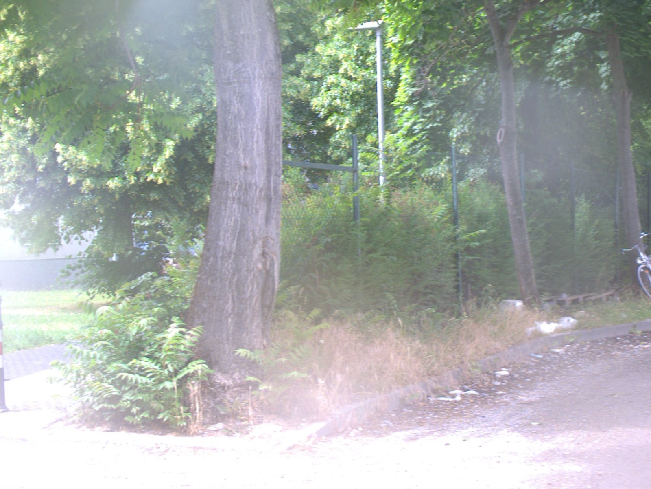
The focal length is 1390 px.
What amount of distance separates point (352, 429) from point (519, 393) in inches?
101

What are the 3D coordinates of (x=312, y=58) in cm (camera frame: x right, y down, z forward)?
(-30, -435, 3277)

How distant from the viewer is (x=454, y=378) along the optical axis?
11.3 meters

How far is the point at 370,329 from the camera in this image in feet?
35.4

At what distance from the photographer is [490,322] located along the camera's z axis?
45.8 feet

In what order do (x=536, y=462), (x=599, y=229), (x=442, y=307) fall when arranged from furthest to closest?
1. (x=599, y=229)
2. (x=442, y=307)
3. (x=536, y=462)

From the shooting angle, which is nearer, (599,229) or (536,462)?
(536,462)

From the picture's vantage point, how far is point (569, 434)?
9364 millimetres

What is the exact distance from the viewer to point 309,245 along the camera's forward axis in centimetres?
1193

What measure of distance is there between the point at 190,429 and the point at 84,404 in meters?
1.08

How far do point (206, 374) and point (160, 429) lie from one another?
54 centimetres

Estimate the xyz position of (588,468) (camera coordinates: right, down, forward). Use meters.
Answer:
(1.56, 1.32, 8.28)

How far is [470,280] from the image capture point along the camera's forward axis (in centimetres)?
1544

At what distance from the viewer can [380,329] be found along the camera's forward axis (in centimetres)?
1070

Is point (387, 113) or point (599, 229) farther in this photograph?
point (387, 113)

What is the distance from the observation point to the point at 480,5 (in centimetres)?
1519

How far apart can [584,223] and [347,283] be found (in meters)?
8.89

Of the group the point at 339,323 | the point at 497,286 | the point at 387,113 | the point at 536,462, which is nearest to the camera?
the point at 536,462

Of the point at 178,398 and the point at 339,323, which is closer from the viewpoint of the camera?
the point at 178,398

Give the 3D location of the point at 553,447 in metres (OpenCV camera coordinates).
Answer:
(1.46, 1.29, 8.93)

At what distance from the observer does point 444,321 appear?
568 inches

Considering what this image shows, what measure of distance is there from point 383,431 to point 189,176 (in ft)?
52.5

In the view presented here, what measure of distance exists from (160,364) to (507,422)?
8.26ft
